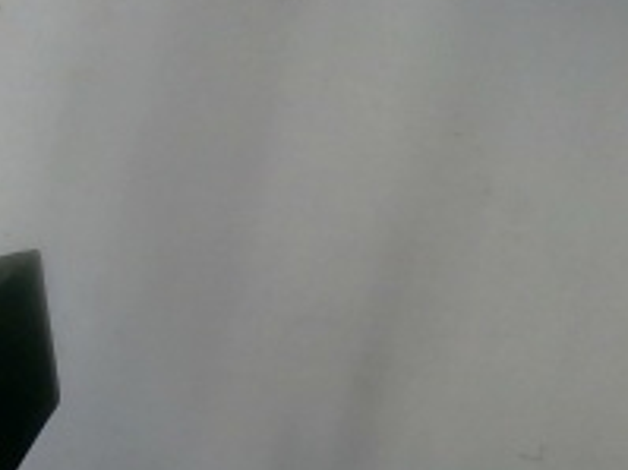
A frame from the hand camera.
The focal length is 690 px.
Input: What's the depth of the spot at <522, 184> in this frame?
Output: 21 cm
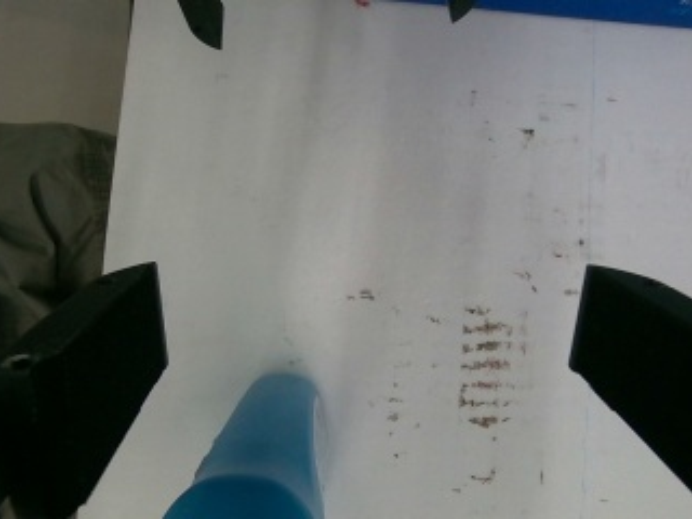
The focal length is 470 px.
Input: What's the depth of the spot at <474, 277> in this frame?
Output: 29 cm
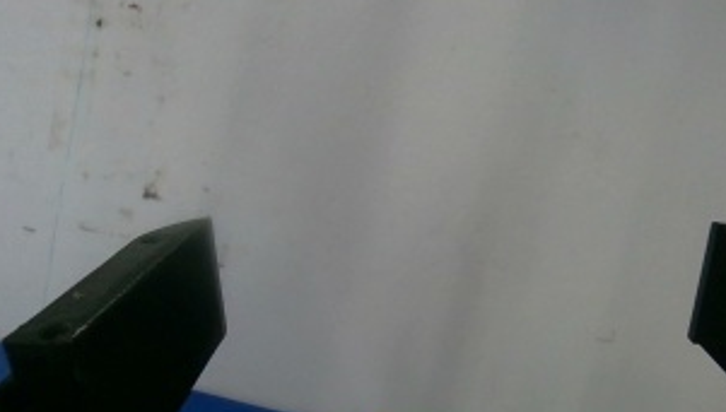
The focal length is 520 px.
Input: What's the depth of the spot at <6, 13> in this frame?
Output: 24 cm
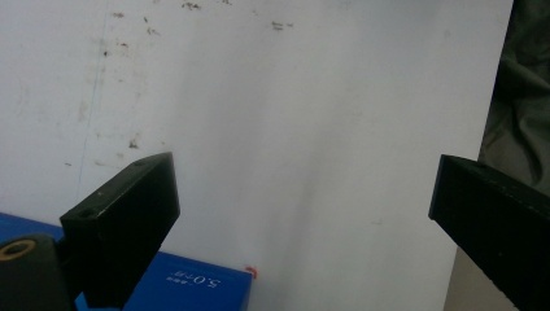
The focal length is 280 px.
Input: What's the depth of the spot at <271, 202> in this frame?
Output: 21 cm
